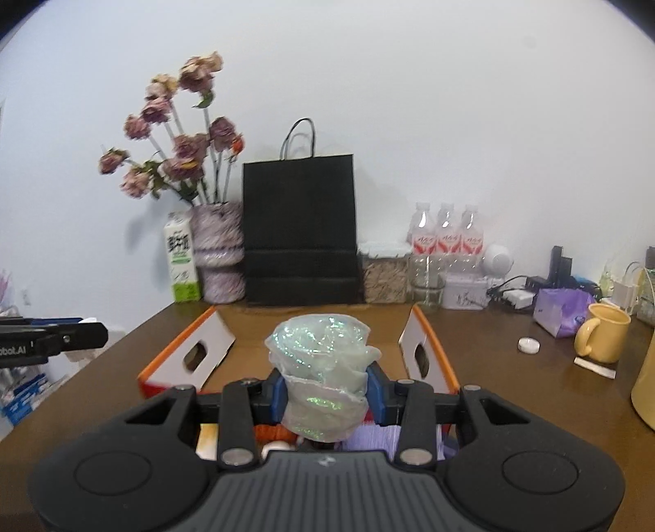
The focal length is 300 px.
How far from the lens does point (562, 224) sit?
2.124 ft

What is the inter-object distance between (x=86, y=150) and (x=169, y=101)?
1.863ft

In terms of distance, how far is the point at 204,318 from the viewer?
0.44 metres

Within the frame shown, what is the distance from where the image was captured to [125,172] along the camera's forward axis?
0.74m

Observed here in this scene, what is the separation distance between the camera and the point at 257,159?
70.0cm

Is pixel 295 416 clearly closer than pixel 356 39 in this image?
Yes

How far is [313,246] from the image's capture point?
64.4cm

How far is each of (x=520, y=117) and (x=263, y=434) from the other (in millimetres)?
878

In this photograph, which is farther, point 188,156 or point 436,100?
point 436,100

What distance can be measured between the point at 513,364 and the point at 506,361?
0.046 feet

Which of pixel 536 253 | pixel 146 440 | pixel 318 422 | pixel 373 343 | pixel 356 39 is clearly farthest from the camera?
pixel 536 253

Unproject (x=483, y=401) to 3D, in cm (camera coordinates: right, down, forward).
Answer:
(4.7, 3.2, 8.0)

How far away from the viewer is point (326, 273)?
655mm

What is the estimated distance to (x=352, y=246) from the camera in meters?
0.63

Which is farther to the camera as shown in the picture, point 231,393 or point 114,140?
point 114,140

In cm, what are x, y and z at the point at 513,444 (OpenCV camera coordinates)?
(4.2, 3.3, 5.3)

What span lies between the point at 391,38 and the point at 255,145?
46.0 cm

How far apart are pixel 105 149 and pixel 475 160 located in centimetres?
111.8

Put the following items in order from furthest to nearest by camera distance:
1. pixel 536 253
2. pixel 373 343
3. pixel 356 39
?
1. pixel 536 253
2. pixel 356 39
3. pixel 373 343

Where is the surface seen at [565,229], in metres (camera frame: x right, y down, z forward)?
(0.664, -0.184, 0.650)

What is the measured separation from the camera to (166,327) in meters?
0.58

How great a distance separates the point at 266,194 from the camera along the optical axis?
2.055 ft

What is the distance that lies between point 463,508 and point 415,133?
0.76 metres
